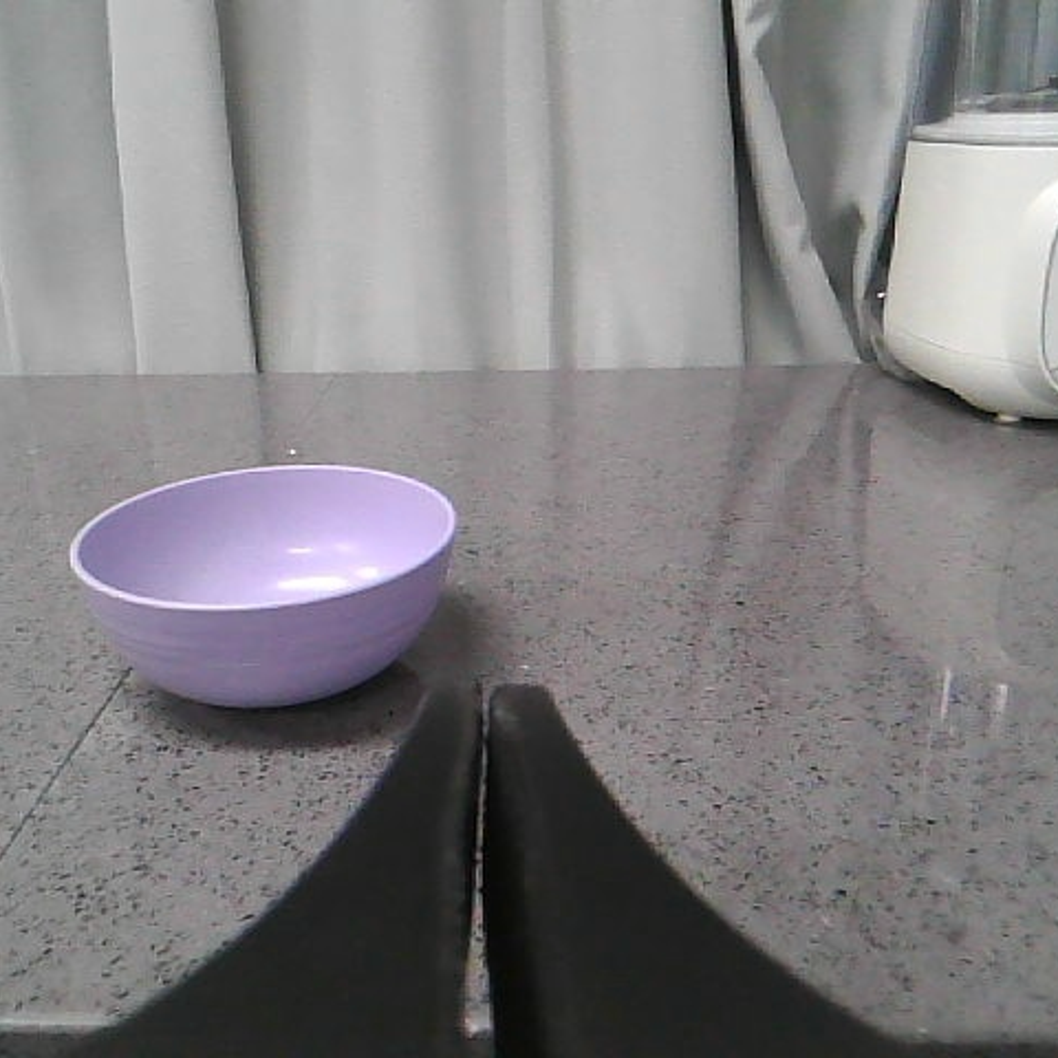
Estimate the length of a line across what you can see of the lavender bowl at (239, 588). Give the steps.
Real size ≈ 11.5 cm
Edge pixels: (87, 600), (443, 574)
Size in pixels = √((443 − 87)² + (600 − 574)²) = 357 px
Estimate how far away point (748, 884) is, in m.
0.296
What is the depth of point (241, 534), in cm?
44.5
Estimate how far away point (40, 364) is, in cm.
86.7
